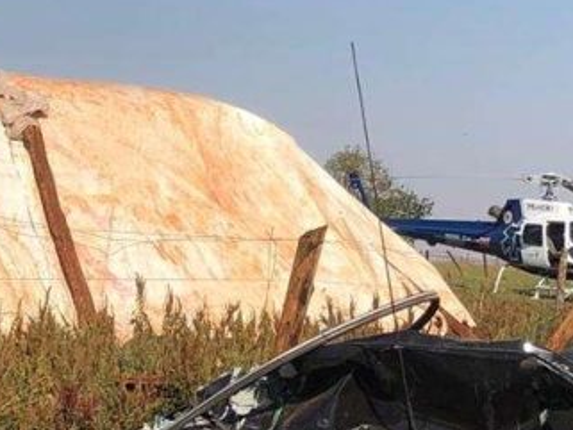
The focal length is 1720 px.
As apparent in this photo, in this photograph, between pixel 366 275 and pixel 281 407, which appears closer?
pixel 281 407

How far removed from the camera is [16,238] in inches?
952

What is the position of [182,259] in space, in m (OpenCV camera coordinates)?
(-1.53, 0.66, 25.32)

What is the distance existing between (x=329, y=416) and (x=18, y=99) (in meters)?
23.2

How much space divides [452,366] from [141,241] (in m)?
21.1

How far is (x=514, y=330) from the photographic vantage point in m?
18.5

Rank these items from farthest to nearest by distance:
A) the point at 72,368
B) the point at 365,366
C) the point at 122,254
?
the point at 122,254, the point at 72,368, the point at 365,366

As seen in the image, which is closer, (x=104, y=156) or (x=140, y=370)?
(x=140, y=370)

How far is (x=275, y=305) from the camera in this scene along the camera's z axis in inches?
974

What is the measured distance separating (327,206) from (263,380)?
25542 millimetres

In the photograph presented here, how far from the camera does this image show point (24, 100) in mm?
27010

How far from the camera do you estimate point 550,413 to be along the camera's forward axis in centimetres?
405

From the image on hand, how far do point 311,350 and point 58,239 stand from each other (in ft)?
41.8

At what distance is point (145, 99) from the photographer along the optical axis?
29134 mm

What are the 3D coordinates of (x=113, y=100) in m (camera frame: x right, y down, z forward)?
(-2.87, -1.90, 28.53)

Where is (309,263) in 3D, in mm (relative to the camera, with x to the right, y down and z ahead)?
(160, 334, 11936)

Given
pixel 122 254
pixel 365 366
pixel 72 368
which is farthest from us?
pixel 122 254

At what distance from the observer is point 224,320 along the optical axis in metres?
12.7

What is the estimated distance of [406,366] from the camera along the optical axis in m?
4.26

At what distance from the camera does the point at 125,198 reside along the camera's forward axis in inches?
1026

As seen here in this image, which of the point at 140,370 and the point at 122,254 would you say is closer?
the point at 140,370

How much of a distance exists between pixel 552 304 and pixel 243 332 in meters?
13.9

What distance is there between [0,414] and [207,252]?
15.3m
